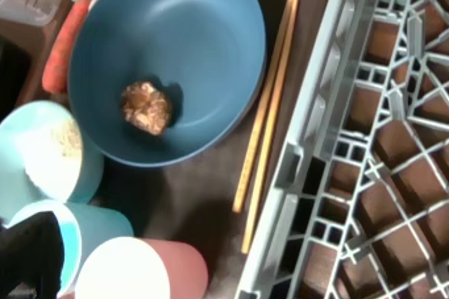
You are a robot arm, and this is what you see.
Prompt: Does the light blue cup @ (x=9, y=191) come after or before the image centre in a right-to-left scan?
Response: after

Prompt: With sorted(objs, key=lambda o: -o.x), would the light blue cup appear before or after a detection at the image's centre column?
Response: after

